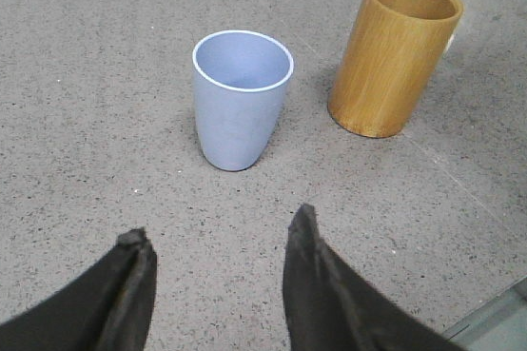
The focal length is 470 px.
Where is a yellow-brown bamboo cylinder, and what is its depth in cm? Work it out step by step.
Location: (407, 17)
Opposite edges: (349, 41), (432, 71)
Apparent size = sqrt((432 - 349)^2 + (71 - 41)^2) = 88 px
Real size: about 7.7 cm
Depth = focal length * real size / apparent size = 470 * 7.7 / 88 = 41.1 cm
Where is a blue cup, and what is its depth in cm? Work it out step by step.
Location: (243, 68)
Opposite edges: (243, 30), (243, 168)
Apparent size = 168 - 30 = 138 px
Real size: about 11.8 cm
Depth = focal length * real size / apparent size = 470 * 11.8 / 138 = 40.2 cm
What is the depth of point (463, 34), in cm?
62.0
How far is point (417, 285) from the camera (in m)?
0.361
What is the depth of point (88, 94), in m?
0.476
